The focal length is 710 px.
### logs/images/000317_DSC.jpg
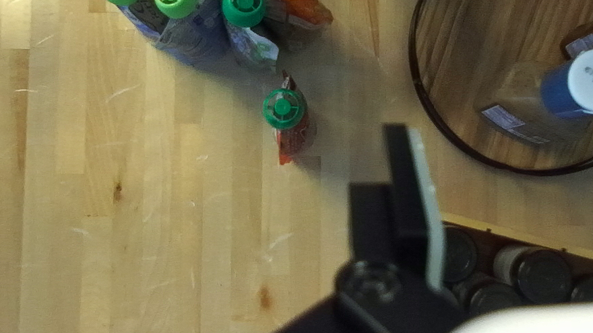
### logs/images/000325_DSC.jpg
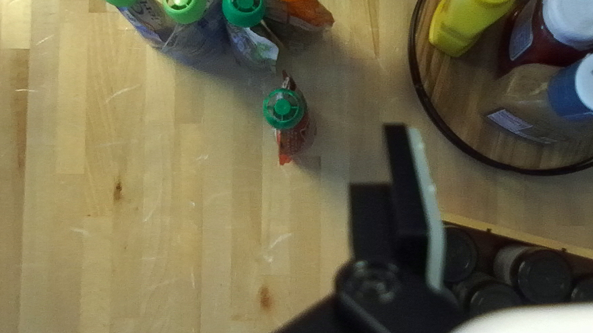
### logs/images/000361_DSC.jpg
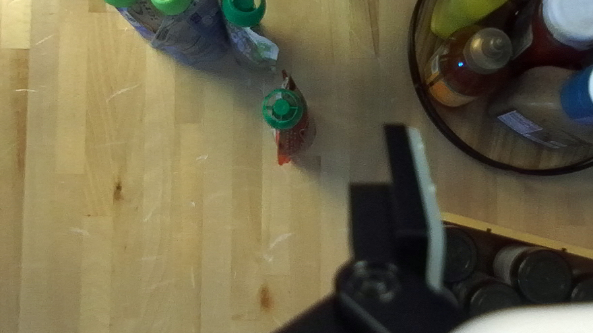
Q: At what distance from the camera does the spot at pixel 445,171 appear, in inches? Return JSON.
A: {"estimate_in": 26.5}
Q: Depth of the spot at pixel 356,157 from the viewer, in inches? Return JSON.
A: {"estimate_in": 26.7}
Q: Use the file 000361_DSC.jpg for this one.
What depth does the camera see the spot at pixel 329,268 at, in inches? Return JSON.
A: {"estimate_in": 26.6}
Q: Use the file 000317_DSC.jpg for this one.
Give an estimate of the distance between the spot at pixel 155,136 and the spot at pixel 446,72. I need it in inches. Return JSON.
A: {"estimate_in": 11.2}
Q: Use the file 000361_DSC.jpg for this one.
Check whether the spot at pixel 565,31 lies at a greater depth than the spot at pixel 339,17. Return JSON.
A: {"estimate": false}
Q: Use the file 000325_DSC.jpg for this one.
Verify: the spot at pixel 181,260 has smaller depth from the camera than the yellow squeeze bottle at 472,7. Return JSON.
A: {"estimate": false}
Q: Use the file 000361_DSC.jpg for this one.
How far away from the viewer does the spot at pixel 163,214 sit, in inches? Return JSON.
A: {"estimate_in": 26.9}
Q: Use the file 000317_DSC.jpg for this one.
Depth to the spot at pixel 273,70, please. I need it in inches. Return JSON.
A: {"estimate_in": 26.9}
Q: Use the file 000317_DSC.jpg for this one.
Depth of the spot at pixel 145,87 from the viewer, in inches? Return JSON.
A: {"estimate_in": 27.1}
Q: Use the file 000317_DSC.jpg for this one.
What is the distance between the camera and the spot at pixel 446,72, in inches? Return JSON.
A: {"estimate_in": 25.7}
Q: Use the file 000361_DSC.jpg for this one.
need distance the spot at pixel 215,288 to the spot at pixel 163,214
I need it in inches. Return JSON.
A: {"estimate_in": 3.4}
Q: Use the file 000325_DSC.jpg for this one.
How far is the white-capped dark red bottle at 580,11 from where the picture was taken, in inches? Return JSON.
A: {"estimate_in": 19.7}
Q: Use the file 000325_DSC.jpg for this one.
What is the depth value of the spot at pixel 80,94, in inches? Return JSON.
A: {"estimate_in": 27.2}
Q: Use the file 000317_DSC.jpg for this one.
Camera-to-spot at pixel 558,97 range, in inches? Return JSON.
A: {"estimate_in": 19.1}
